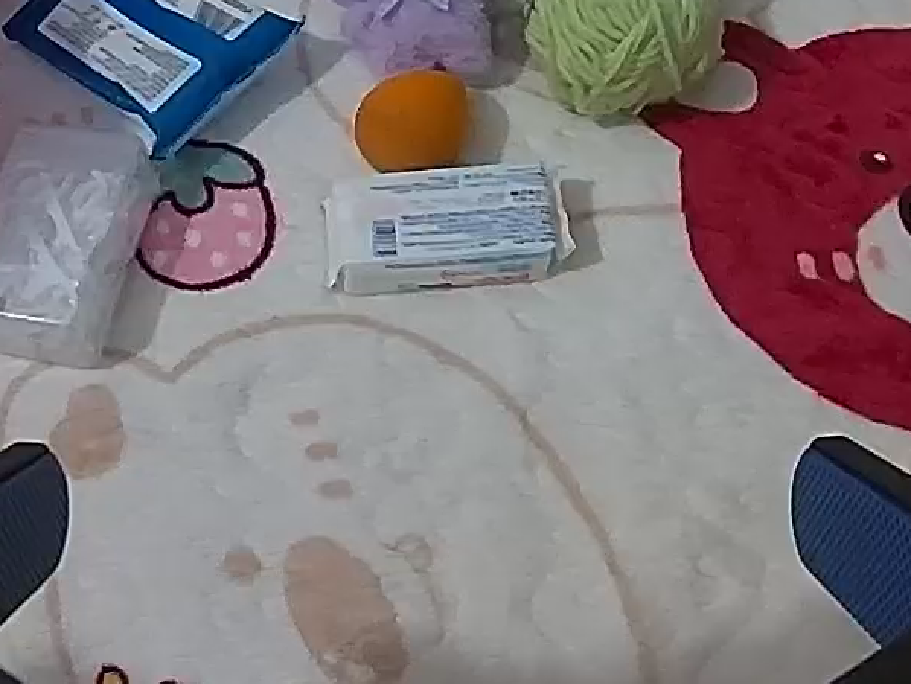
Operator: Is the blue packet seen at (x=154, y=32) to the right of the white tissue pack seen at (x=447, y=226) or to the left of it, in the image?
Robot: Left
Operator: Which way does the white tissue pack seen at (x=447, y=226) have to go in the picture to reach the blue packet seen at (x=154, y=32)? Up or down?
Robot: Up
Operator: Does the white tissue pack seen at (x=447, y=226) have a width below 0.1 m?
Robot: Yes
